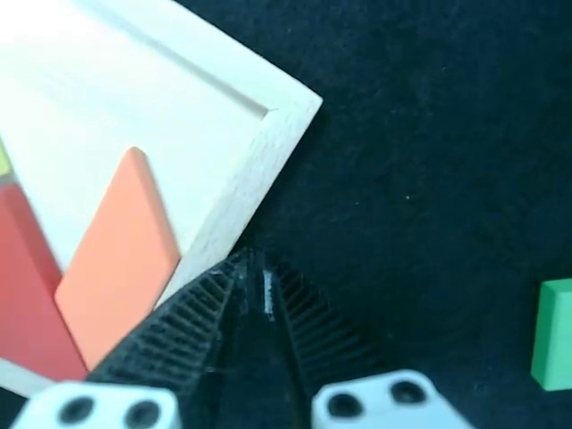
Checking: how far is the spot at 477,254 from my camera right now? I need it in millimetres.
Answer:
121 mm.
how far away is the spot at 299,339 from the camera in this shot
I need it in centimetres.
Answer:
9.3 cm.
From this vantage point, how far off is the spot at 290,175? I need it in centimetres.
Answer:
11.3 cm.
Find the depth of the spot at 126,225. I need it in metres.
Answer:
0.114 m.
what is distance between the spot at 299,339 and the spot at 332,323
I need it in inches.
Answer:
0.4 in.
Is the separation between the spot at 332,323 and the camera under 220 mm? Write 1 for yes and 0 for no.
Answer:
1
